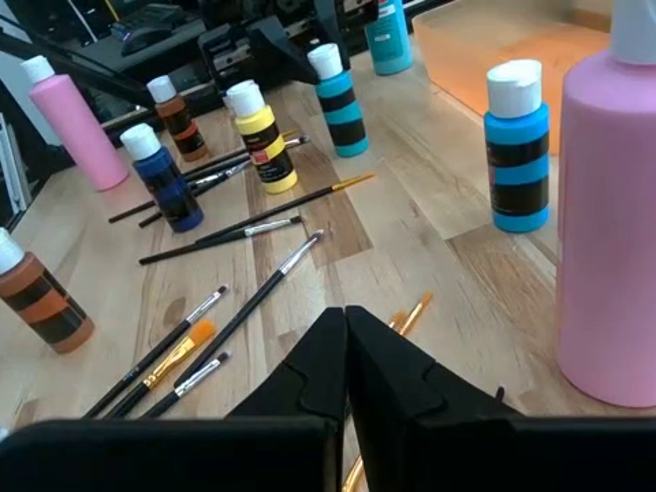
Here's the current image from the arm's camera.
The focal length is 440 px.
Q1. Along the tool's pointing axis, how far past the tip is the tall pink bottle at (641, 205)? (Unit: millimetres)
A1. approx. 29 mm

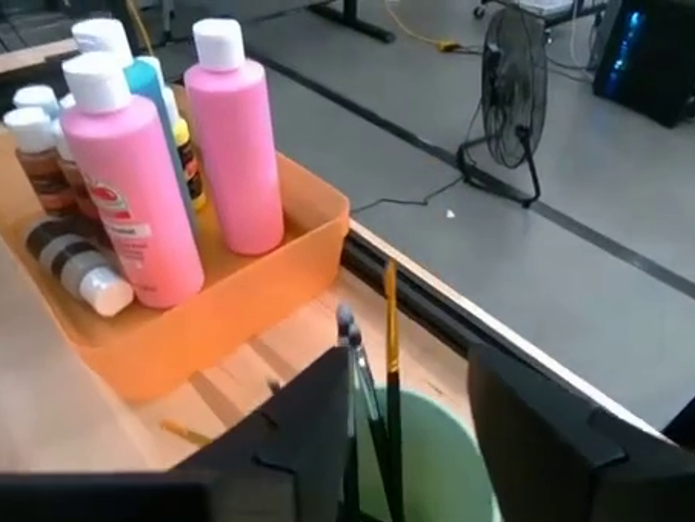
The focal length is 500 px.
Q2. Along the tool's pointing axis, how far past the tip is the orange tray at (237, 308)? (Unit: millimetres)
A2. approx. 179 mm

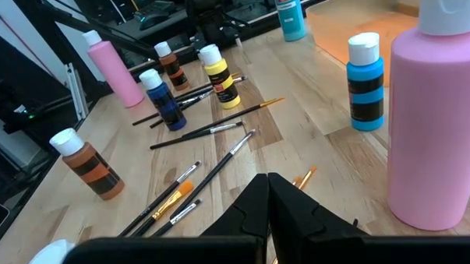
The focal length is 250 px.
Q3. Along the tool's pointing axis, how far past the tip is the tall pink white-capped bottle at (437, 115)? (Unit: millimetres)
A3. approx. 29 mm

